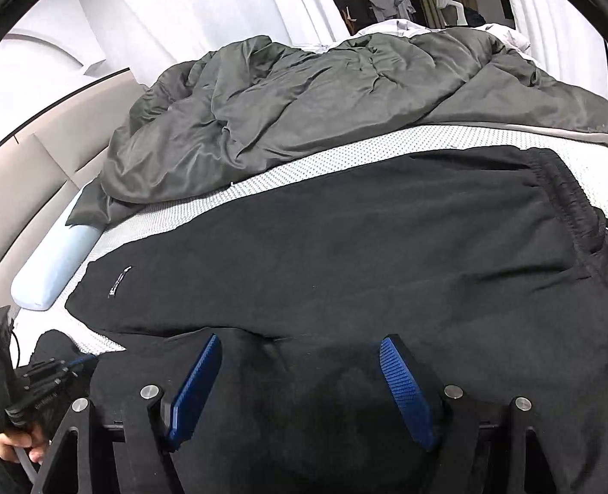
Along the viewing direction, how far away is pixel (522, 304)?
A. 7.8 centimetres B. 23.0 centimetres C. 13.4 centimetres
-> C. 13.4 centimetres
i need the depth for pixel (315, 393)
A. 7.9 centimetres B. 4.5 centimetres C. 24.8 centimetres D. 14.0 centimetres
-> D. 14.0 centimetres
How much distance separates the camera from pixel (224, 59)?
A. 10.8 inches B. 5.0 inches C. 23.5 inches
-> C. 23.5 inches
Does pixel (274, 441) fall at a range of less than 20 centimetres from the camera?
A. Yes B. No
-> A. Yes
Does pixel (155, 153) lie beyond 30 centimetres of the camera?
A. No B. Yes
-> B. Yes
